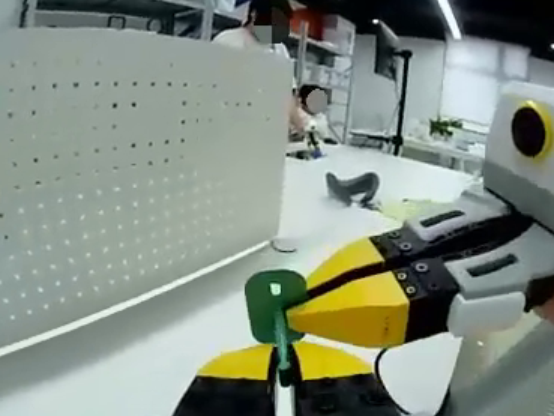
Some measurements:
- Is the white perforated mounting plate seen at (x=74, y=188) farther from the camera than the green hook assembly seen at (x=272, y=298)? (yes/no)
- yes
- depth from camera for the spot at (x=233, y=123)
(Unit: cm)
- 48.5 cm
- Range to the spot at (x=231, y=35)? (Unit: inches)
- 60.3 in
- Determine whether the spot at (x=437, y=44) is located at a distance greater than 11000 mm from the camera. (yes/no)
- no
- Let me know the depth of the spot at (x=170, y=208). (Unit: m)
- 0.436 m
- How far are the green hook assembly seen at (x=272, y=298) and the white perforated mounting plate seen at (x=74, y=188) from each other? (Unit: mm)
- 302 mm
